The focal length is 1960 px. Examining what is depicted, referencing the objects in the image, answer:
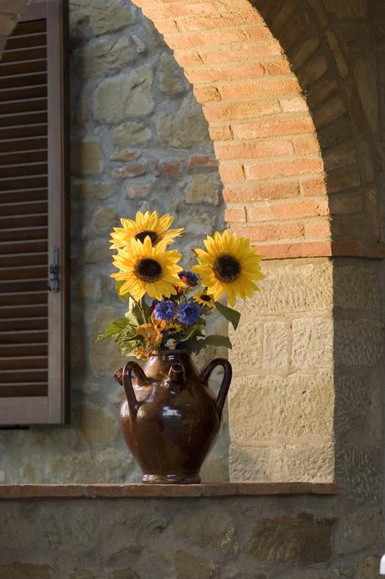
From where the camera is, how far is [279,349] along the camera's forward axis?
238 inches

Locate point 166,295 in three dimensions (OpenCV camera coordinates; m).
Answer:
(-0.07, 0.02, 5.25)

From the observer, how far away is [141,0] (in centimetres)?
566

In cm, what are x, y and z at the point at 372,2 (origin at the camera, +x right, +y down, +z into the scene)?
(57, -91, 624)

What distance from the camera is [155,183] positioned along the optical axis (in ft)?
23.0

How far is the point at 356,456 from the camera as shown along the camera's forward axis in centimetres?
592

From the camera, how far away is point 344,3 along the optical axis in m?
6.04

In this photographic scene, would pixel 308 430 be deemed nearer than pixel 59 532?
No

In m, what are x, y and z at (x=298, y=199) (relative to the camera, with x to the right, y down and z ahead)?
(0.32, -0.28, 5.98)

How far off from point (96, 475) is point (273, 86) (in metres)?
1.80

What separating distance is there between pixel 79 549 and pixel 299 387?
1.20 metres

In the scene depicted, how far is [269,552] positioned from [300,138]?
1298 millimetres

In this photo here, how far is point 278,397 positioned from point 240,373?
0.17m

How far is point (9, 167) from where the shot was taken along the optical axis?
284 inches

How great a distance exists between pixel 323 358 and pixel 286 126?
0.71 metres

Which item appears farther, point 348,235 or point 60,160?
point 60,160

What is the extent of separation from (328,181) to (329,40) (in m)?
0.43

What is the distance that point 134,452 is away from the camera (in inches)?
208

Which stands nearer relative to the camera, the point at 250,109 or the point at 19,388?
the point at 250,109

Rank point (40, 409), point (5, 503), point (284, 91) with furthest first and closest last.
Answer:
point (40, 409), point (284, 91), point (5, 503)

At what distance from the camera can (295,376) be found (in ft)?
19.6

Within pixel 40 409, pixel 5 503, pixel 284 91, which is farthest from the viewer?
pixel 40 409

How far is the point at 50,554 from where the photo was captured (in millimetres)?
4967
